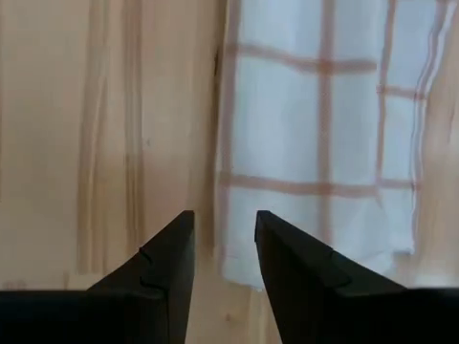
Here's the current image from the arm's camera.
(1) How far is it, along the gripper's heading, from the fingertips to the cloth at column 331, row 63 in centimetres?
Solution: 9.4 cm
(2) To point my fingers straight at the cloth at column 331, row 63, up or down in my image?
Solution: up
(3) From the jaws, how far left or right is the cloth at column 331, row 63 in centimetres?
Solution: 6.6 cm right
